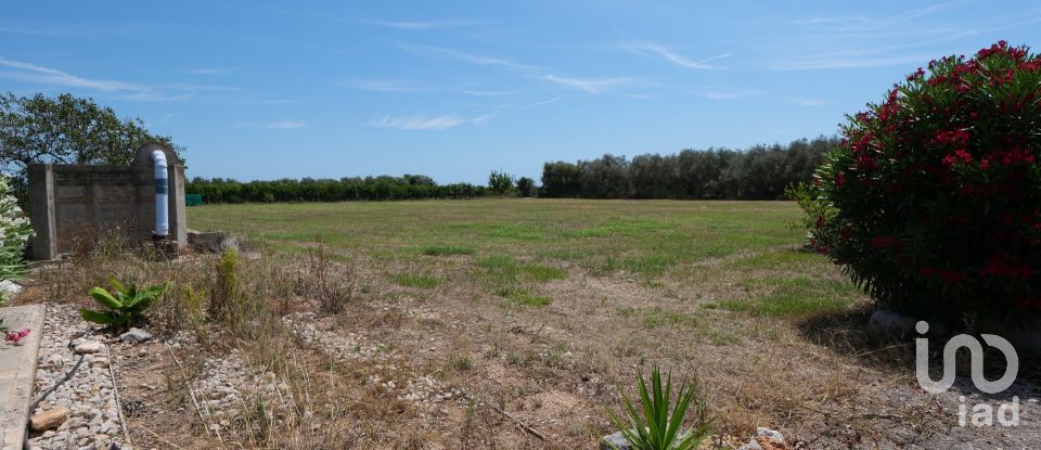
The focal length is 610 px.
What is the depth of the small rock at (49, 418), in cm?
336.1
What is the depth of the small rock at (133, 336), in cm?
507.8
